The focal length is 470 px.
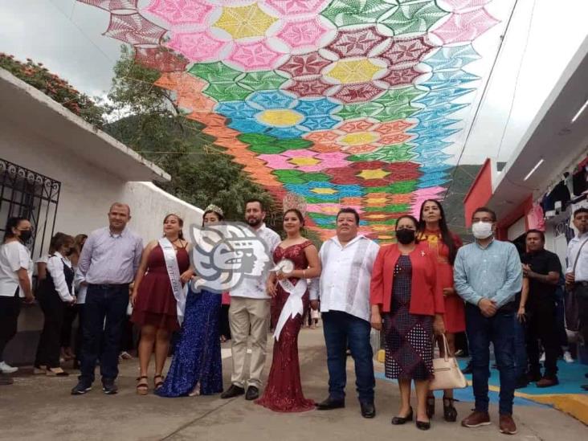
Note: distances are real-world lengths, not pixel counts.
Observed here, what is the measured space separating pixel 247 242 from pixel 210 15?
263 centimetres

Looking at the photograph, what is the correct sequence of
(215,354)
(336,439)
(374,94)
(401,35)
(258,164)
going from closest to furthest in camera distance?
(336,439) < (215,354) < (401,35) < (374,94) < (258,164)

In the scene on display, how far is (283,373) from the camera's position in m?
3.39

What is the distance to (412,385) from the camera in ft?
14.7

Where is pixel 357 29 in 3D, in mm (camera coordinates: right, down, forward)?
(690, -2067, 5098)

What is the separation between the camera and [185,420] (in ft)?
9.50

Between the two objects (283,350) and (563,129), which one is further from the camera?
(563,129)

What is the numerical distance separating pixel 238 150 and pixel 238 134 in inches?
37.5

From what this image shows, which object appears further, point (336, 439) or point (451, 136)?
point (451, 136)

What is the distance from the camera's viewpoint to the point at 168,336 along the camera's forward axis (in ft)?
13.1

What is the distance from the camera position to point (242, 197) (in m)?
16.0

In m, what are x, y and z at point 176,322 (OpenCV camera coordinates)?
(-0.99, 0.85, 3.95)

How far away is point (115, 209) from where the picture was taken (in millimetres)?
3900

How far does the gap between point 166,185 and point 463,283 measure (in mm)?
14799

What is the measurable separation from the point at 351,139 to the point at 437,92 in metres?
1.89

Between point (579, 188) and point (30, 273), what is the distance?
655 cm

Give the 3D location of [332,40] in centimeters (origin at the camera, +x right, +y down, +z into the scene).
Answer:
(44, -202, 529)

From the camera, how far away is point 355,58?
5.58 metres

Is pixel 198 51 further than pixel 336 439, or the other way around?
pixel 198 51

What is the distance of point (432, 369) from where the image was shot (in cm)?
296

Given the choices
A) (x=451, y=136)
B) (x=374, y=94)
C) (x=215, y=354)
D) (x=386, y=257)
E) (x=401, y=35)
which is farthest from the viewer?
(x=451, y=136)

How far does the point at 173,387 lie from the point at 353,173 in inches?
272

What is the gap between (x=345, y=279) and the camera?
328 centimetres
